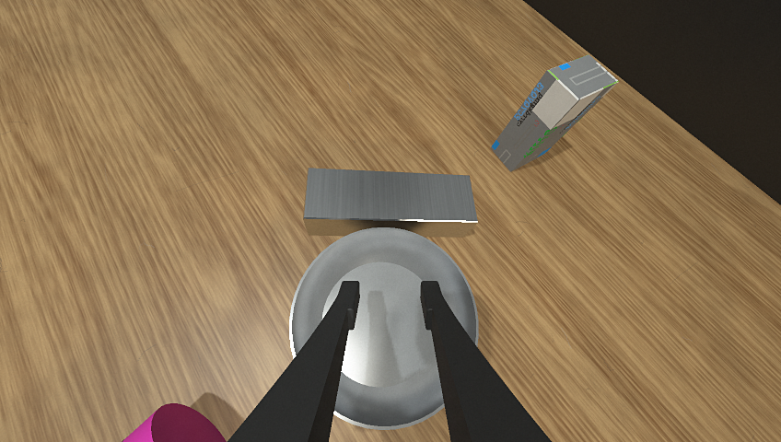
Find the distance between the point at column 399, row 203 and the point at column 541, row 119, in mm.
Roughly 131 mm.
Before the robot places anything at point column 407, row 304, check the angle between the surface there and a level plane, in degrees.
Roughly 0°.
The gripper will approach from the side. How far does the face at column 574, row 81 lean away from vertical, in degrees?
Roughly 90°.
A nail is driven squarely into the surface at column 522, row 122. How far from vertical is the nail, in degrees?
Roughly 90°.
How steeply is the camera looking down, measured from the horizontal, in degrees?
Roughly 65°.
